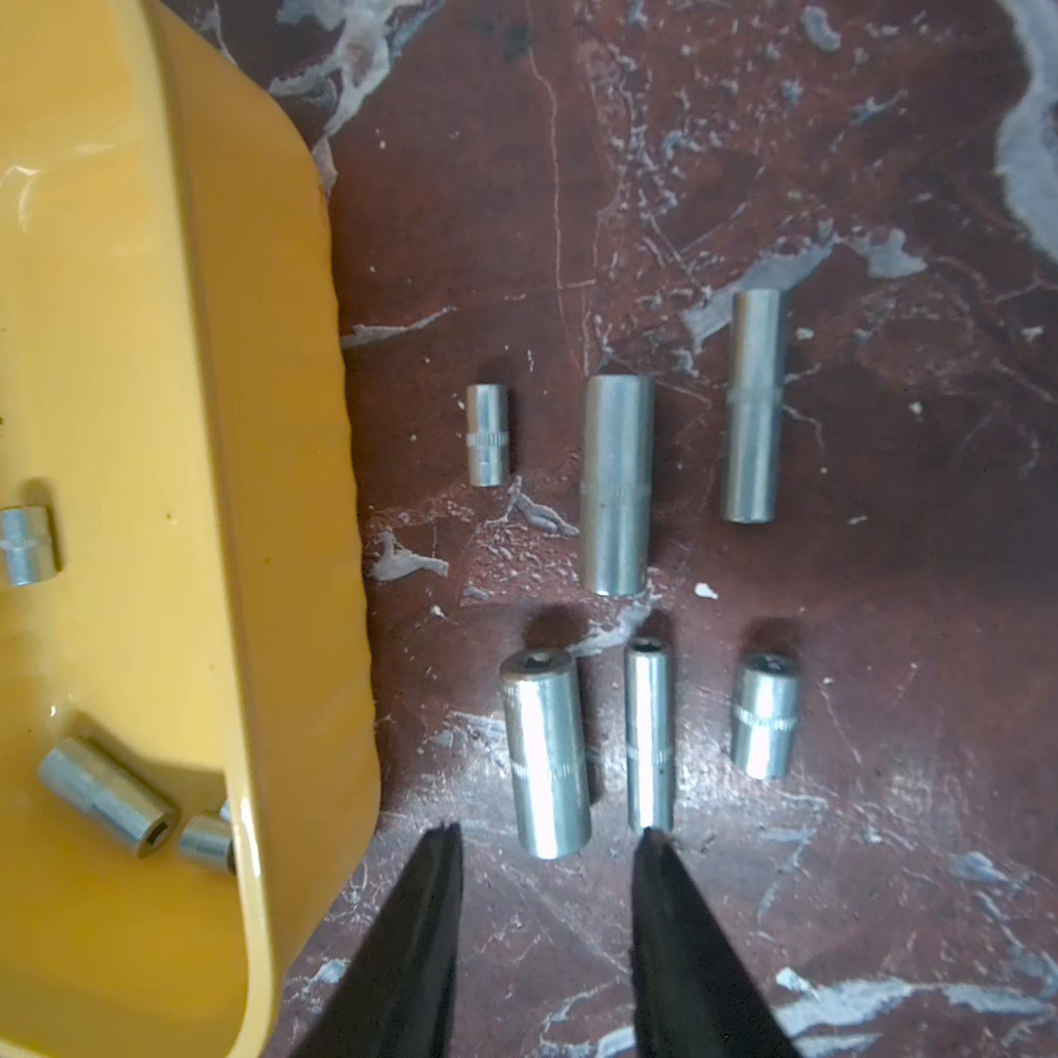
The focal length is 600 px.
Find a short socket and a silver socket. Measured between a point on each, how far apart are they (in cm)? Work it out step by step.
Short socket: pixel (768, 681), depth ≈ 13.7 cm
Silver socket: pixel (539, 674), depth ≈ 14.8 cm
Gap in the image plane ≈ 5.3 cm
Depth gap = 14.8 − 13.7 = 1.1 cm
Total distance = √(gap in the image plane² + depth gap²) = √(5.3² + 1.1²) = 5.4 cm
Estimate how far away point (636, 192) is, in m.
0.141
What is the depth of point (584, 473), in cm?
14.3
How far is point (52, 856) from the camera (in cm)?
20.4
